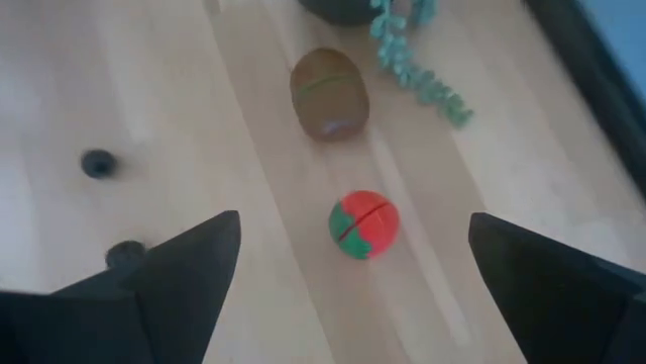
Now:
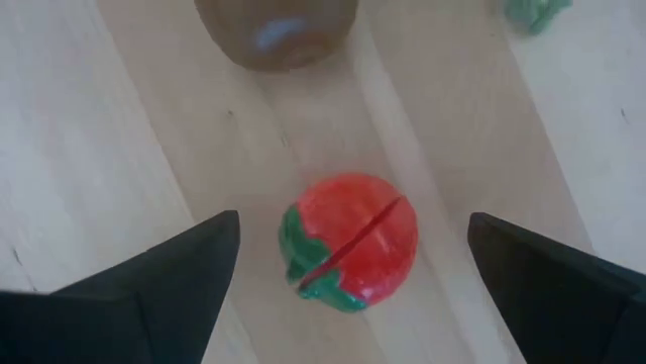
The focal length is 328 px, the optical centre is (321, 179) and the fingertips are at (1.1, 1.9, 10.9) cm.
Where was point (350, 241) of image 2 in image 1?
[363, 215]
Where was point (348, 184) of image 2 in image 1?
[362, 193]
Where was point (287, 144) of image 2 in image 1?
[332, 179]
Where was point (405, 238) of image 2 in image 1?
[391, 220]
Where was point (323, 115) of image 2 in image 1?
[351, 165]
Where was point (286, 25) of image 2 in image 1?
[339, 123]
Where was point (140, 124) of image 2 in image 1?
[255, 166]
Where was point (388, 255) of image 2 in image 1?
[382, 225]
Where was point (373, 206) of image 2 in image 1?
[374, 202]
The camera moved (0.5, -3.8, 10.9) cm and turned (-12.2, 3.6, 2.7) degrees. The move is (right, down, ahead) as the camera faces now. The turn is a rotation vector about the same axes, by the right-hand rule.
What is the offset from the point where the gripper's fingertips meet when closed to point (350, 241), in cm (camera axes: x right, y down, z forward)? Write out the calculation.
Match in image 1: (363, 215)
Lens distortion: small
Without the rotation = (363, 215) rotated by (12.2, -3.6, -2.7) degrees = (342, 143)
Shift in y = 143 − 241 = -98 px
Pixels from centre = 143 − 179 = -36 px
Depth = (focal length × move down − pixels from centre × move ahead) / shift = (328 × (-3.8) − (-36) × 10.9) / (-98) = (-1246.4 − (-392.4)) / (-98) = -854 / (-98) = 8.7 cm
Right of the camera = (x − centre x) × depth / focal length = (350 − 321) × 8.7 / 328 = 0.8 cm
Down from the camera = (y − centre y) × depth / focal length = (241 − 179) × 8.7 / 328 = 1.6 cm
Offset = (right, down, depth) − fingertips = (0.8, 1.6, 8.7) − (1.1, 1.9, 10.9) = (-0.3, -0.3, -2.2) cm
Between the fingers? yes
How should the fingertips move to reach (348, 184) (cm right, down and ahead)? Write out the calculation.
Match in image 1: (362, 193)
Lens distortion: small
Without the rotation = (362, 193) rotated by (12.2, -3.6, -2.7) degrees = (341, 121)
Shift in y = 121 − 184 = -63 px
Pixels from centre = 121 − 179 = -58 px
Depth = (focal length × move down − pixels from centre × move ahead) / shift = (328 × (-3.8) − (-58) × 10.9) / (-63) = (-1246.4 − (-632.2)) / (-63) = -614.2 / (-63) = 9.7 cm
Right of the camera = (x − centre x) × depth / focal length = (348 − 321) × 9.7 / 328 = 0.8 cm
Down from the camera = (y − centre y) × depth / focal length = (184 − 179) × 9.7 / 328 = 0.1 cm
Offset = (right, down, depth) − fingertips = (0.8, 0.1, 9.7) − (1.1, 1.9, 10.9) = (-0.3, -1.8, -1.2) cm
Between the fingers? no
